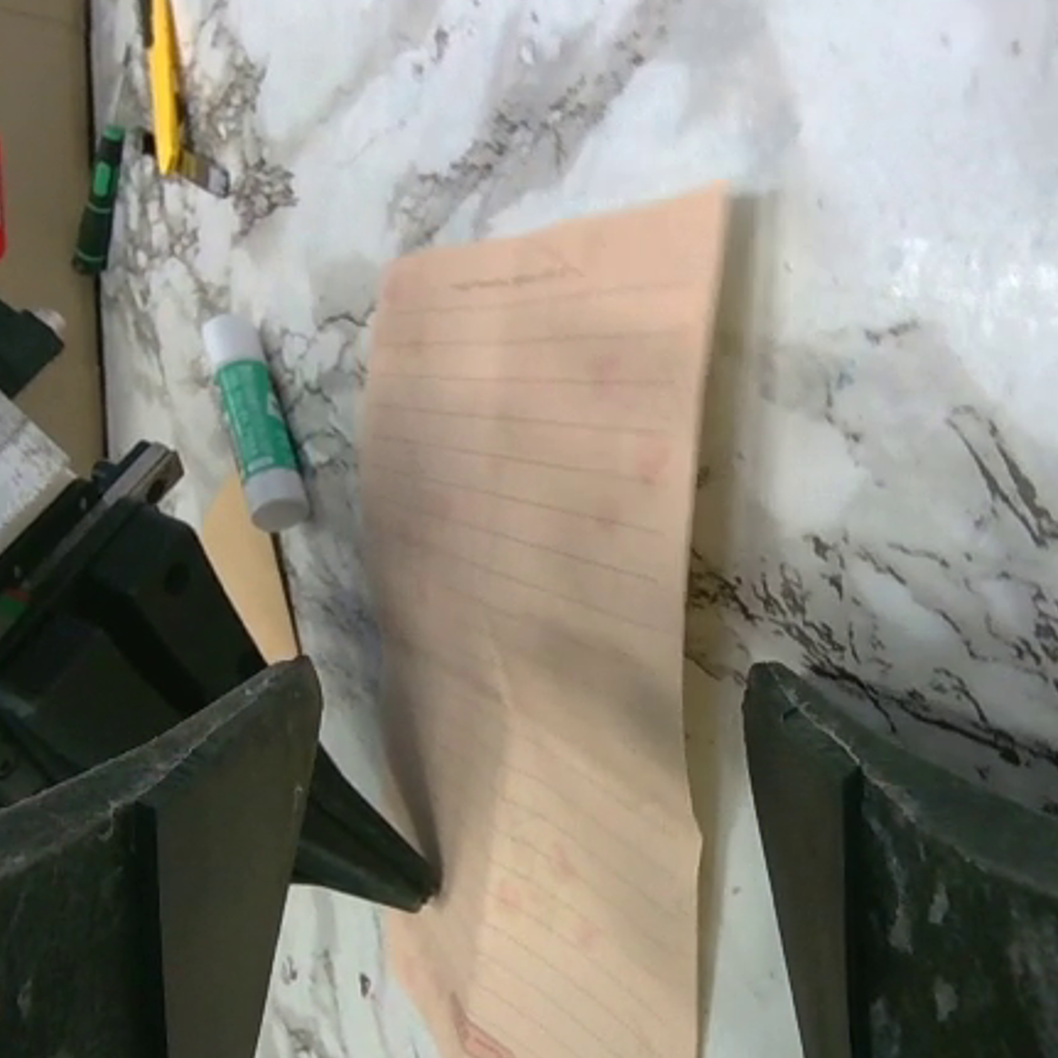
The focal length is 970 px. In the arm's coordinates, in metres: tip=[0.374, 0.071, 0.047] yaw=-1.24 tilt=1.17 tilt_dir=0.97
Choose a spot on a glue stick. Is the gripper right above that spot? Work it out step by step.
Glue stick: pixel (251, 418)
Going straight down, the gripper lands at: (688, 665)
Gap right in the image ≈ -0.202 m
Gap up in the image ≈ 0.063 m
Image right, in the arm's axes = (cos(yaw), sin(yaw)) = (cos(-1.24), sin(-1.24)) = (0.325, -0.946)
Image up, in the arm's axes = (-sin(yaw), cos(yaw)) = (0.946, 0.325)
Move = gap right · image right + gap up · image up = -0.202 · (0.325, -0.946) + 0.063 · (0.946, 0.325) = (-0.006, 0.212) m
Target = tip + move = (0.374, 0.071) + (-0.006, 0.212) = (0.368, 0.283) m
Length of the move = √((-0.006)² + 0.212²) = 0.212 m
Lined up (within 0.02 m)? 0.212 ≥ 0.02, so no
